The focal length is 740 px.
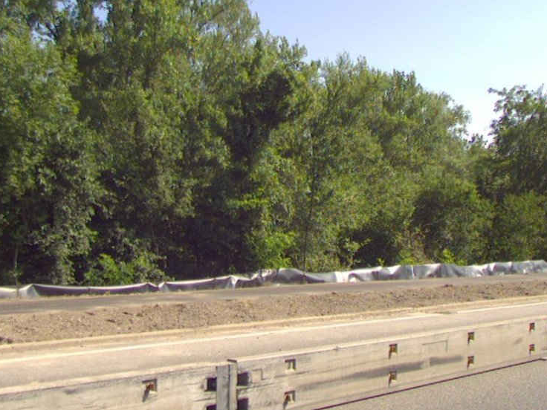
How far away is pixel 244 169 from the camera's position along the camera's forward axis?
20.2m

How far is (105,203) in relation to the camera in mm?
18253

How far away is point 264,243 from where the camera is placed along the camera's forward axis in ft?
67.9

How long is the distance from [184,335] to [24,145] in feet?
21.0

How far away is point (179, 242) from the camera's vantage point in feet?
70.5

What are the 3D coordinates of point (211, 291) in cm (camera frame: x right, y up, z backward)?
(-140, -186, -1627)

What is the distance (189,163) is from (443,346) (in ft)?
48.5

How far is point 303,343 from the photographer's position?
10350 millimetres

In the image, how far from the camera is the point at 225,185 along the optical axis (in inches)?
801

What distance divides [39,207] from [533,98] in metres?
31.8

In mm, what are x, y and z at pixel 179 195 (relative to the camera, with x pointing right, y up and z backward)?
(-2490, 229, -19227)

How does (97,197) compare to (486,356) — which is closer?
(486,356)

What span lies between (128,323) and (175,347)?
1501 millimetres

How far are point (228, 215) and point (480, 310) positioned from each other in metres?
7.89

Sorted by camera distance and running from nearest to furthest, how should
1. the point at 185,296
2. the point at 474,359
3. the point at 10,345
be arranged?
the point at 474,359 < the point at 10,345 < the point at 185,296

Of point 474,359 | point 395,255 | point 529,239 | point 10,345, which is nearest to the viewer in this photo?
point 474,359

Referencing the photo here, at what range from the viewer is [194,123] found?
21146 mm

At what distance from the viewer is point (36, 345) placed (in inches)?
369

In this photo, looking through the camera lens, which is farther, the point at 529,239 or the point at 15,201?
the point at 529,239

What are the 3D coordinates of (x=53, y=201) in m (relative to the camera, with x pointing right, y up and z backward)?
(-5.20, 0.09, -17.06)

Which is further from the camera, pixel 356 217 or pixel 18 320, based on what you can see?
pixel 356 217

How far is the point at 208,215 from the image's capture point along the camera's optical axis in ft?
66.4

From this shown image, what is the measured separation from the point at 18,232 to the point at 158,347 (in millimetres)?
7477
